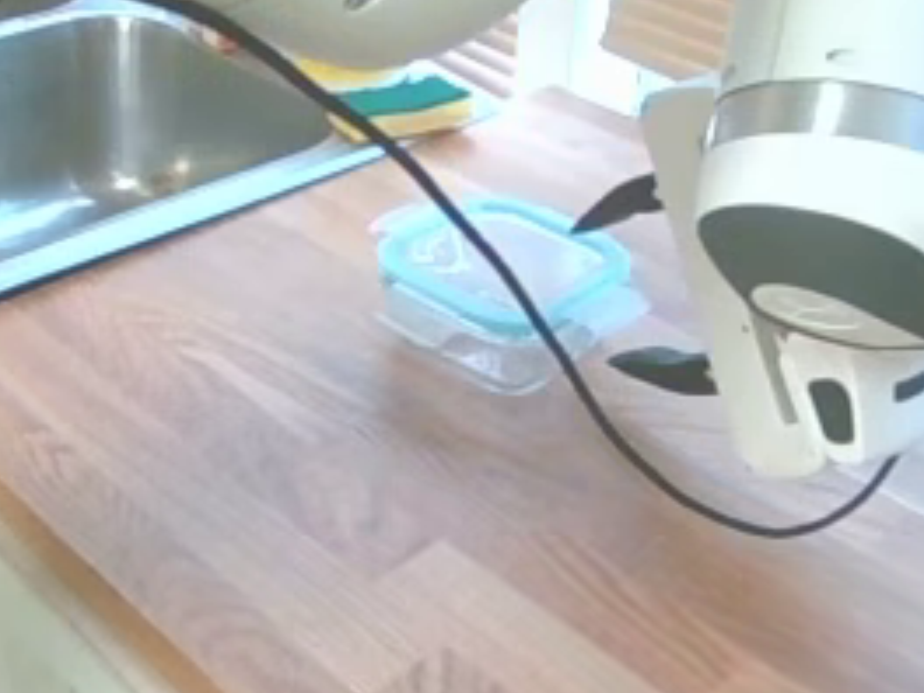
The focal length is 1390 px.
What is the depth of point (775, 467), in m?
0.647
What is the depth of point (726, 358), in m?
0.665
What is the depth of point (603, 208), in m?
0.740
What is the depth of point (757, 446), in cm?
65.9
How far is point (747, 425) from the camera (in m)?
0.663
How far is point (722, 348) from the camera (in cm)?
66.6
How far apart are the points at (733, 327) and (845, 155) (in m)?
0.216
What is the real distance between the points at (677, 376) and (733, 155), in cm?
26.6
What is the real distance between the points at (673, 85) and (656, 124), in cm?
2.4
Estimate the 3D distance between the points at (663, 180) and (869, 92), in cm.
22.4
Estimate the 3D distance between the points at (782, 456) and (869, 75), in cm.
24.3
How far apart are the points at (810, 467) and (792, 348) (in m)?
0.065
